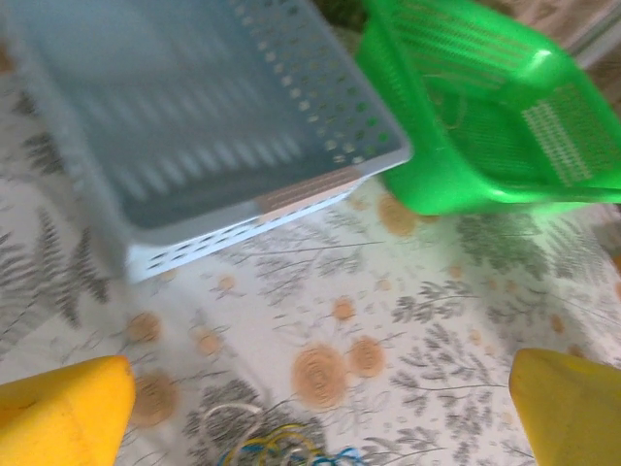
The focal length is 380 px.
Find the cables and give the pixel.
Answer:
(282, 444)

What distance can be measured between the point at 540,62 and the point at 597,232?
253 mm

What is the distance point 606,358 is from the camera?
1.335 feet

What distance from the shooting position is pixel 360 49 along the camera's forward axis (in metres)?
0.381

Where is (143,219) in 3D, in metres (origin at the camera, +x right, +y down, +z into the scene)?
(-0.111, -0.009, 0.245)

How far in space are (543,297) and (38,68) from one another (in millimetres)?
468

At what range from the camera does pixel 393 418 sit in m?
0.264

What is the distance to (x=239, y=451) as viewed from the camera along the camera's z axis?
0.698 ft

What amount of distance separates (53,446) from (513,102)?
64.9 cm

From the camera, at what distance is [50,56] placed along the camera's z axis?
270 millimetres

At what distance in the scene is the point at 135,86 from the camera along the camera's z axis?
11.41 inches

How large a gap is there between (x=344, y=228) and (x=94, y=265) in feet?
0.618

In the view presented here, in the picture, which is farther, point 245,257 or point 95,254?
point 245,257

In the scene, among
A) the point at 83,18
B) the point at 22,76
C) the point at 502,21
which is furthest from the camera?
the point at 502,21

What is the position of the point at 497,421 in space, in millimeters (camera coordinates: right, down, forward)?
(149, 152, 303)

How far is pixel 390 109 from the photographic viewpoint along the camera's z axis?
1.121ft

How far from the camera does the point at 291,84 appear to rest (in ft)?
1.121

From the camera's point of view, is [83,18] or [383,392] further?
[83,18]
